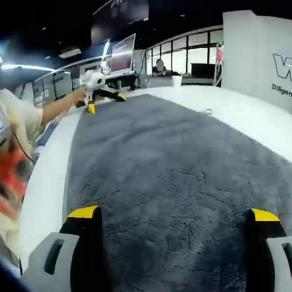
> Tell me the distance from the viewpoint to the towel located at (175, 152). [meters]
roughly 0.184m
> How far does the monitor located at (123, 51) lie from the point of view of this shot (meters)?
roughly 0.660m
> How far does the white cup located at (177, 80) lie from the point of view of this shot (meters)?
roughly 0.804m
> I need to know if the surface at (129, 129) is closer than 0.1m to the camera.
no
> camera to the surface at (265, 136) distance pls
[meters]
roughly 0.206m
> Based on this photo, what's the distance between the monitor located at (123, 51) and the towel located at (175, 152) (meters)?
roughly 0.800m
